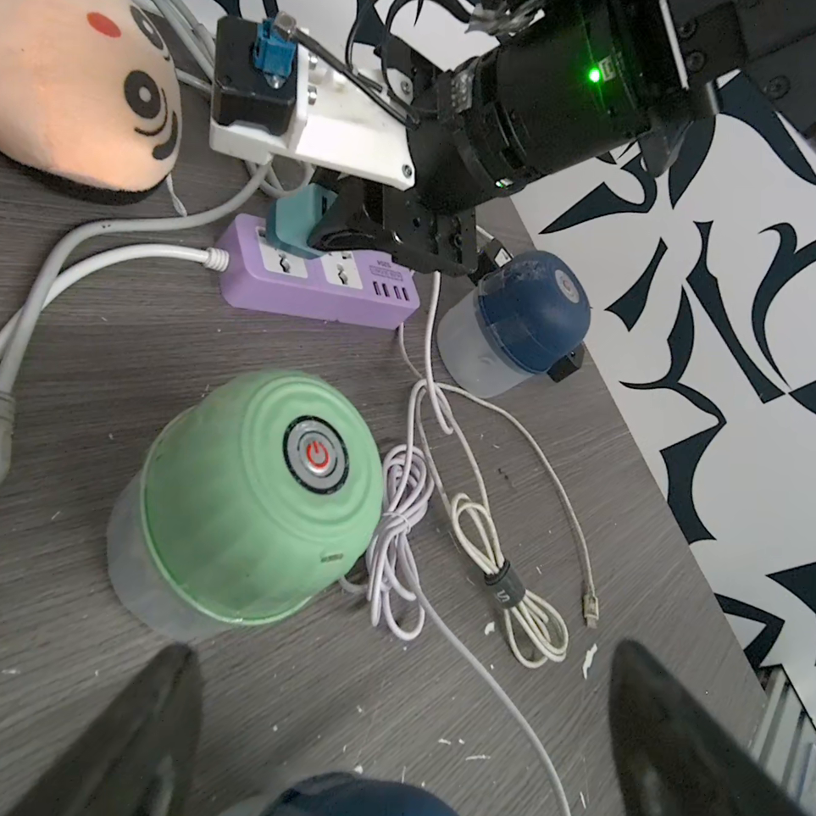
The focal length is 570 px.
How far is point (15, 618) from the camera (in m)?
0.221
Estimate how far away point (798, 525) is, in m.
0.640
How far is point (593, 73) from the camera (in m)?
0.207
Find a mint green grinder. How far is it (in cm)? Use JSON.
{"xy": [250, 507], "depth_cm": 18.6}
